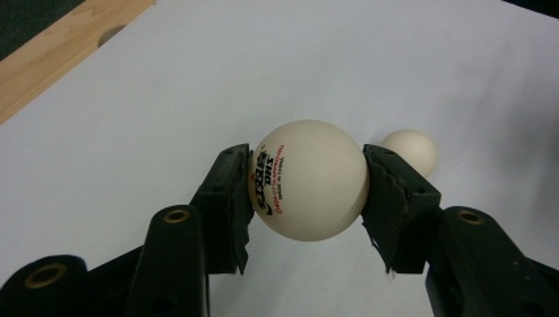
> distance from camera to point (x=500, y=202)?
8.3 inches
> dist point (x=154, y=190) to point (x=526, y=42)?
14.6 inches
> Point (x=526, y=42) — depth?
11.1 inches
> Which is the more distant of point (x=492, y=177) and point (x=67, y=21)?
point (x=67, y=21)
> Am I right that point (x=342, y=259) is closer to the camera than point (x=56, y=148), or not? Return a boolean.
true
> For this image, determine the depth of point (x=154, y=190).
8.5 inches
